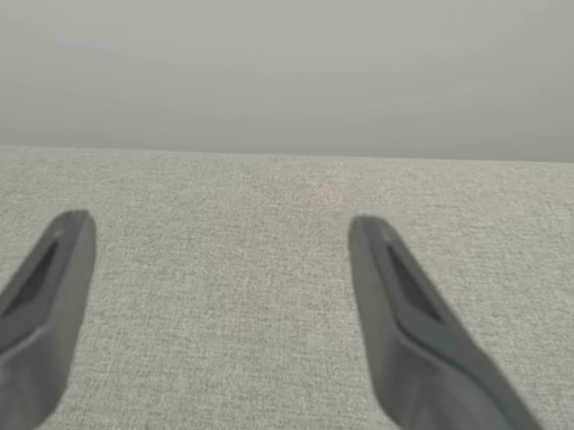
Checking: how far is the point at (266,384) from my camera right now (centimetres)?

Approximately 28.4 cm.

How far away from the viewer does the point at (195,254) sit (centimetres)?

Approximately 35.6 cm.

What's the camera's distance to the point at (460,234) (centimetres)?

Approximately 38.6 cm.

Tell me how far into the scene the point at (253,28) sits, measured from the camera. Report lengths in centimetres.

Approximately 61.1 cm.

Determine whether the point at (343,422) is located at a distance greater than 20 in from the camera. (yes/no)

No.

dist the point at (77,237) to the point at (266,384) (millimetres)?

Approximately 200 mm.

